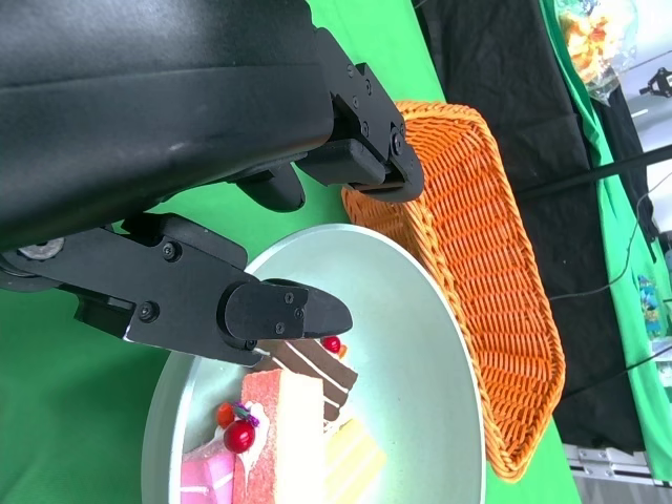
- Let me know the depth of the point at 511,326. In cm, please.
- 42.2 cm
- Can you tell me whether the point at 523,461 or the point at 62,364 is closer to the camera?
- The point at 62,364
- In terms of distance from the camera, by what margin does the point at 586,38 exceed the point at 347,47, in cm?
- 37.3 cm
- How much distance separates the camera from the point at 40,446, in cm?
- 17.7 cm
